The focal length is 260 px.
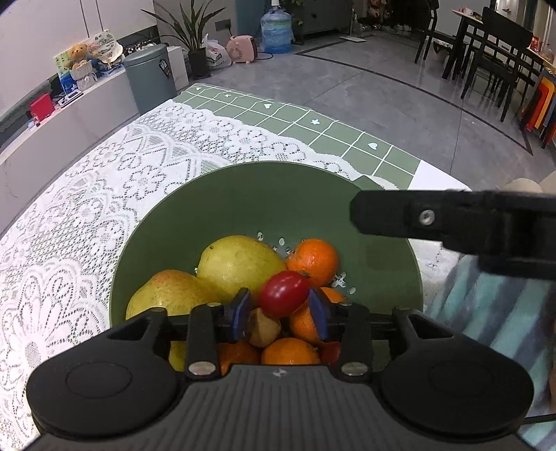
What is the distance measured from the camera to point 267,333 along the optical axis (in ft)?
0.532

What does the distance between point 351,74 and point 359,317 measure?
1.928 m

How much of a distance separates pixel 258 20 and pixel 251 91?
1254 mm

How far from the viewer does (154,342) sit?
0.229 ft

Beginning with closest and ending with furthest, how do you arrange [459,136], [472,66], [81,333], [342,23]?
[81,333], [459,136], [472,66], [342,23]

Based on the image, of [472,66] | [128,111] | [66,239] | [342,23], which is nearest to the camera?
[66,239]

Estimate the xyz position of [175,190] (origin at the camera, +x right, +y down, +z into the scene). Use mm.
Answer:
(-78, -31, 184)

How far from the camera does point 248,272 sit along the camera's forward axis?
0.566ft

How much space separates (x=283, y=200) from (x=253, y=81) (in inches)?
62.12

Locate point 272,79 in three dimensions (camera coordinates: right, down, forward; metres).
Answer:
(-0.040, -0.990, 1.478)

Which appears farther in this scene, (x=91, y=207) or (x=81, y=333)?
(x=91, y=207)

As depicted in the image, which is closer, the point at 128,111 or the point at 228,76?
the point at 128,111

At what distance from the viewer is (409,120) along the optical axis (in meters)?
1.171

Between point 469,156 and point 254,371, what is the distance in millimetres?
1416

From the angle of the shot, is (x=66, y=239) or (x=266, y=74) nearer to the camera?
(x=66, y=239)

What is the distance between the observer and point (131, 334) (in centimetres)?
7.7

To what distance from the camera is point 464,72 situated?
169.0cm

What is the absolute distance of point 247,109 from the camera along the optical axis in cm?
41.5

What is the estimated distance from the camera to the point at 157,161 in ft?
1.111

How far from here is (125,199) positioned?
29.7 centimetres

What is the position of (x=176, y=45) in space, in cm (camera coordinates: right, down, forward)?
(-71.8, -130.3, 135.8)

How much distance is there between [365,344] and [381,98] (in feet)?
5.252

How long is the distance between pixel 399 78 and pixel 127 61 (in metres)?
1.826
